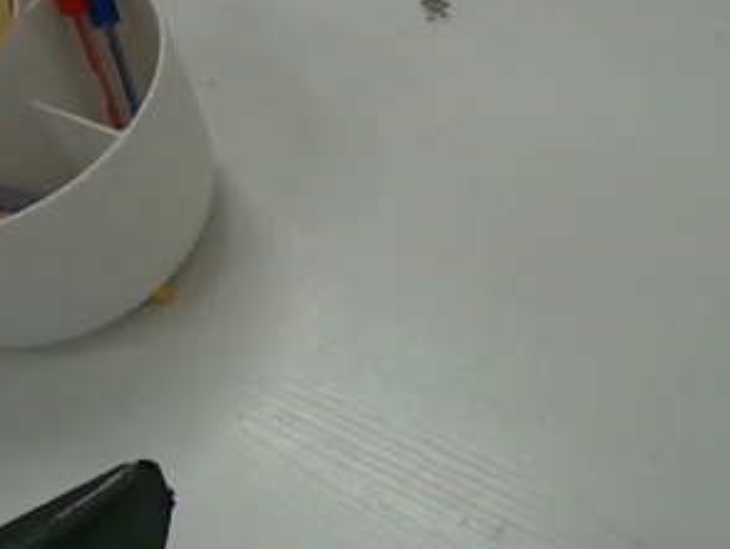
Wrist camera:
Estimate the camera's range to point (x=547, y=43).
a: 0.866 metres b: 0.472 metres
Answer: b: 0.472 metres
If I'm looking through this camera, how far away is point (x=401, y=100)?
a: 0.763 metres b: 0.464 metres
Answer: b: 0.464 metres
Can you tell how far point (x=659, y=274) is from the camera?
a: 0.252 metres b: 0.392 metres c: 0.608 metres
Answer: b: 0.392 metres
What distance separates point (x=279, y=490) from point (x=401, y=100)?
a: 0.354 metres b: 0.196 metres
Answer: b: 0.196 metres
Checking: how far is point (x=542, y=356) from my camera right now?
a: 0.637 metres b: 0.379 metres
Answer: b: 0.379 metres
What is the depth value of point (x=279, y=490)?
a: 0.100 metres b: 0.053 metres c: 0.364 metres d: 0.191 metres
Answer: c: 0.364 metres
